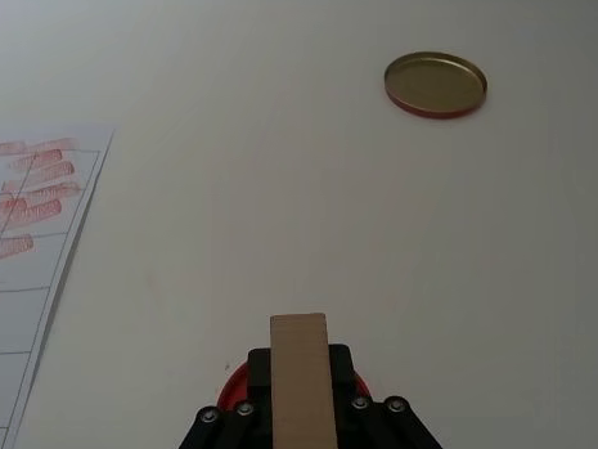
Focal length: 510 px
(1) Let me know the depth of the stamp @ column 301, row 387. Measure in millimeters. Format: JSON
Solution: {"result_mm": 140}
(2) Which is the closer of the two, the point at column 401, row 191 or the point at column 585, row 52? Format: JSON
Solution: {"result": "point at column 401, row 191"}
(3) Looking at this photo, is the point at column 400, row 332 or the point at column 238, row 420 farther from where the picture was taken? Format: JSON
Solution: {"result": "point at column 400, row 332"}
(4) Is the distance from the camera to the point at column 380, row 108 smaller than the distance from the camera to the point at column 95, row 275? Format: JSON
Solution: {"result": false}
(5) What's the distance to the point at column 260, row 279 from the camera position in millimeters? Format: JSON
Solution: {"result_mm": 270}
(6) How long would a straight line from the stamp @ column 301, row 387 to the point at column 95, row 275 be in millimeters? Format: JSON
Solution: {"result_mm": 171}
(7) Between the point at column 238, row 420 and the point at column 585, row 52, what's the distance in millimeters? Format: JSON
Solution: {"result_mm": 376}
